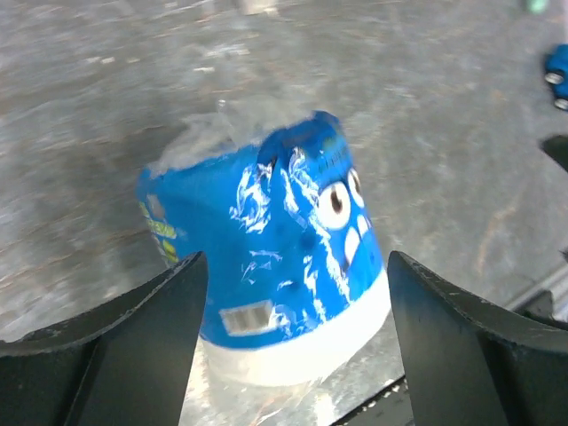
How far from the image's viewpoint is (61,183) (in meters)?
0.209

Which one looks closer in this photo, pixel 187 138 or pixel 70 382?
pixel 70 382

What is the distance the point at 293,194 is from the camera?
0.523 feet

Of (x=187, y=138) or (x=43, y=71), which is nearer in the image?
(x=43, y=71)

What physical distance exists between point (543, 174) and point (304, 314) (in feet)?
1.778

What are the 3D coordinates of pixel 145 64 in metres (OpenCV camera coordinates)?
(-0.082, -0.088, 0.232)

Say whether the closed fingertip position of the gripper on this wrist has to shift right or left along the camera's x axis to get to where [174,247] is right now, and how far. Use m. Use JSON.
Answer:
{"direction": "left", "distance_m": 0.054}

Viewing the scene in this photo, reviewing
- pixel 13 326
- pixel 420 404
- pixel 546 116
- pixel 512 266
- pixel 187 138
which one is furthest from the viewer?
pixel 546 116

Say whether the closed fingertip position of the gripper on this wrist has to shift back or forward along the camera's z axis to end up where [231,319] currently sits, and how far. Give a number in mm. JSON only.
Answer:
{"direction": "forward", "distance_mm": 23}

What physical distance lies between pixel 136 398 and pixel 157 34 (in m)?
0.217

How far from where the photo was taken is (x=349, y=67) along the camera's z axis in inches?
12.80

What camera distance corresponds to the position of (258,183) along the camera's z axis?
157mm

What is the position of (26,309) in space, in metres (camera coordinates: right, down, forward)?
(-0.131, 0.049, 0.200)

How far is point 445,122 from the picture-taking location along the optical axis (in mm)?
406

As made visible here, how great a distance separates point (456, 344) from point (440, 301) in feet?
0.042

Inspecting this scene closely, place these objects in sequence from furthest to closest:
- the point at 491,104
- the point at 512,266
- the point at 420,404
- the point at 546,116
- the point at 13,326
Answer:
the point at 546,116 → the point at 512,266 → the point at 491,104 → the point at 13,326 → the point at 420,404

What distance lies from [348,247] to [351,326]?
1.47 inches

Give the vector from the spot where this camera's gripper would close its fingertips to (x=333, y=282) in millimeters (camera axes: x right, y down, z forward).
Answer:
(17, 12, 22)

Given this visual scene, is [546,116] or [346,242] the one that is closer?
[346,242]

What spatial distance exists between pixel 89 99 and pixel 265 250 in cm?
13.8

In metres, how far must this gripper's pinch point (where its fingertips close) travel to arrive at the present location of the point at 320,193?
0.033

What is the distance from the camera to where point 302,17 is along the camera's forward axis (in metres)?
0.297

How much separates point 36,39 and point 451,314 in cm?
23.1

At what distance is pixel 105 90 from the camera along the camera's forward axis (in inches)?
8.68

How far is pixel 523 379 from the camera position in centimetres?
5.8

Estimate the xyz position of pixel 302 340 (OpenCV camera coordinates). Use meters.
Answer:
(0.008, 0.058, 0.174)

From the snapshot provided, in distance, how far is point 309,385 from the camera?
302mm
